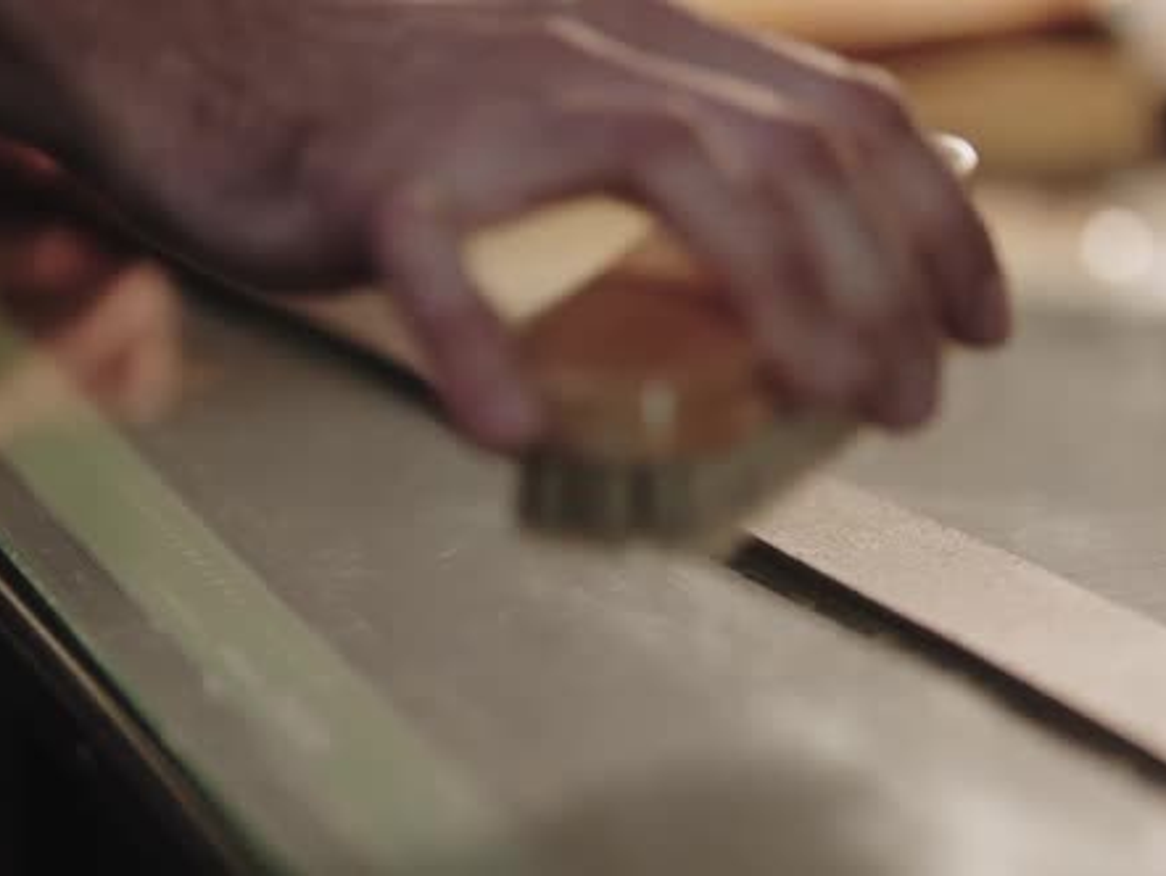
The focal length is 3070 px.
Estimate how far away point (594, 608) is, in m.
0.747
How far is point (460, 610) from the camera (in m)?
0.749
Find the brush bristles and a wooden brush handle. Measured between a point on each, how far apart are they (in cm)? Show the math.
Brush bristles: at (671, 489), depth: about 63.0 cm
Wooden brush handle: at (655, 360), depth: about 61.9 cm
Offset across the image: about 2.6 cm
Depth offset = 63.0 - 61.9 = 1.1 cm
Straight-line distance = sqrt(offset across the image^2 + depth offset^2) = sqrt(2.6^2 + 1.1^2) = 2.8 cm
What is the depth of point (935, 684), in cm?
70.3
